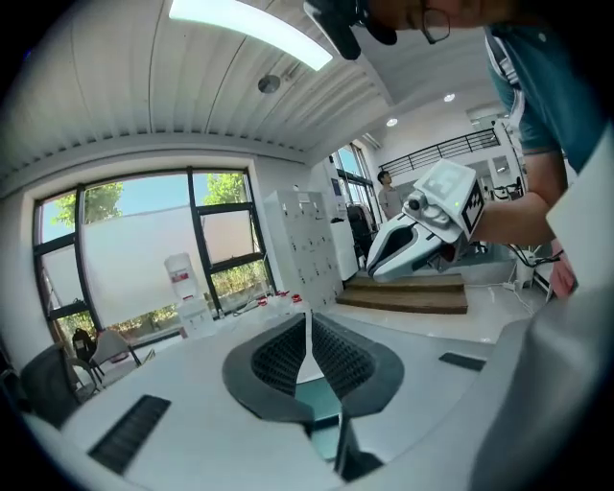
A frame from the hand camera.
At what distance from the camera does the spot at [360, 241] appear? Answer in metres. About 3.45 meters
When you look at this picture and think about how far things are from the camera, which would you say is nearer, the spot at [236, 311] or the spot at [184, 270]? The spot at [184, 270]
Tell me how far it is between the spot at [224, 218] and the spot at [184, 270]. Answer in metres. About 1.26 meters
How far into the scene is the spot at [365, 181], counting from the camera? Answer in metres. About 6.73 meters
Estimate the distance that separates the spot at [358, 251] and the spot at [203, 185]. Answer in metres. About 3.55 meters
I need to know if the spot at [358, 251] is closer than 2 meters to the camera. No
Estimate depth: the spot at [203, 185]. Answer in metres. About 2.09 meters
